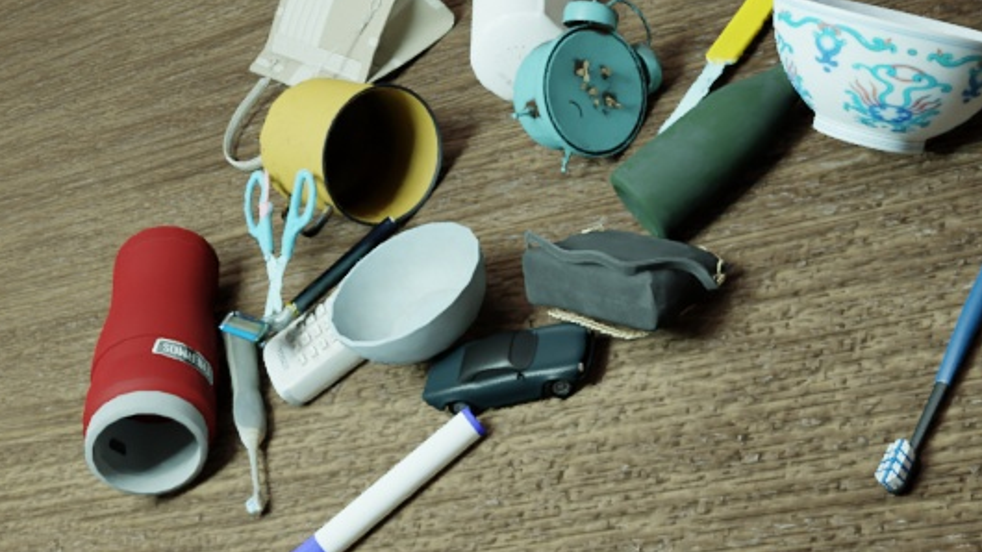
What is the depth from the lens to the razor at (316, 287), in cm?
114.9
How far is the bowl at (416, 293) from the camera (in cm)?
106.5
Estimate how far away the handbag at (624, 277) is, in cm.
100.5
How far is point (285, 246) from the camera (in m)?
1.168
